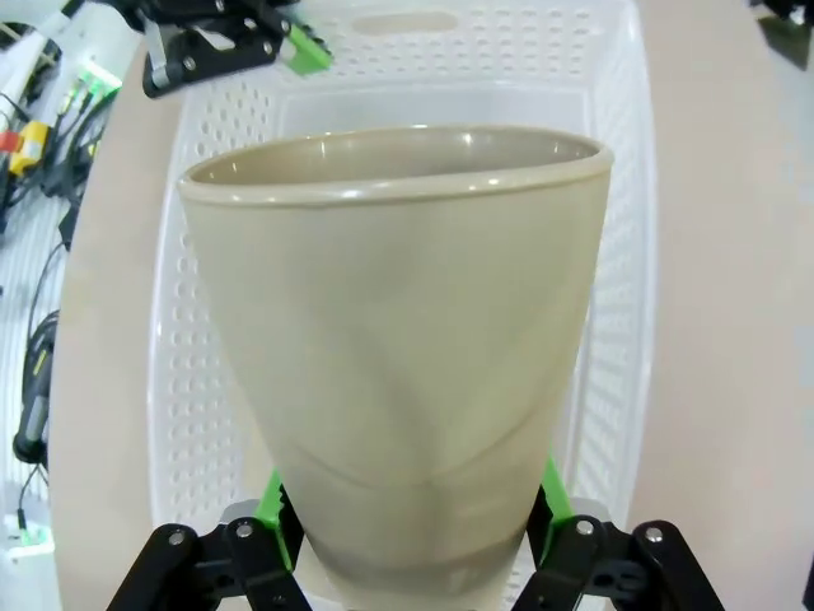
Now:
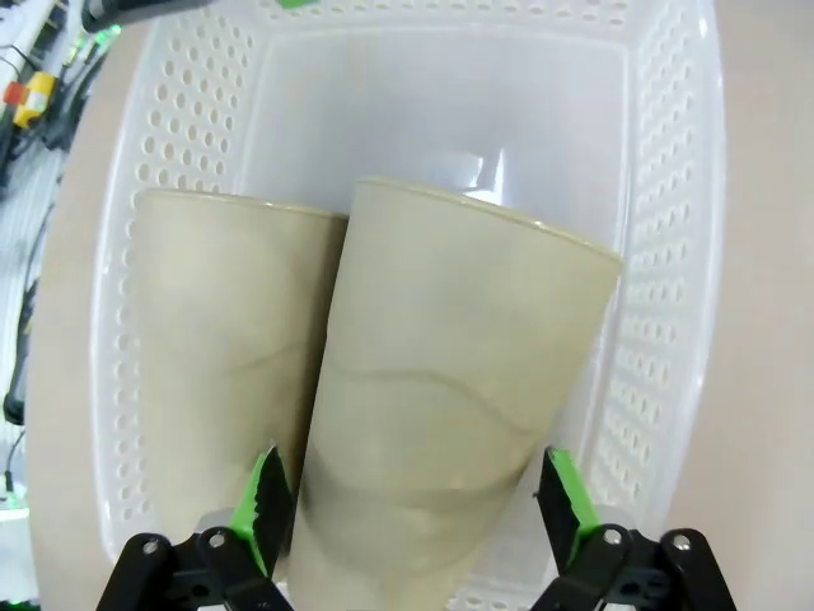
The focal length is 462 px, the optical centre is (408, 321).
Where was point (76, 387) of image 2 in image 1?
[107, 418]
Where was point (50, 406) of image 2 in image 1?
[78, 438]
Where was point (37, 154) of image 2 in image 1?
[34, 201]
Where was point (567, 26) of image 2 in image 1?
[535, 79]
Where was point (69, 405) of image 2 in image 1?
[99, 435]
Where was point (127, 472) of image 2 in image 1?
[182, 481]
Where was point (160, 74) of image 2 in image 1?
[198, 134]
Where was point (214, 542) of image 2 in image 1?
on the gripper
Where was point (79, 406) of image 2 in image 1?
[110, 436]
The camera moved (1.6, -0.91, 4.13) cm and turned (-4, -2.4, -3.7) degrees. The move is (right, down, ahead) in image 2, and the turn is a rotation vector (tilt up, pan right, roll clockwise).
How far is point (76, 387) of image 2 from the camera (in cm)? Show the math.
In image 1: (107, 418)
Lens distortion: too large to triangulate
Depth by eye ≈ 27.4 cm
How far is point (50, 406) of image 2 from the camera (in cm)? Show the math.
In image 1: (78, 438)
Lens distortion: too large to triangulate
Depth by eye ≈ 28.3 cm
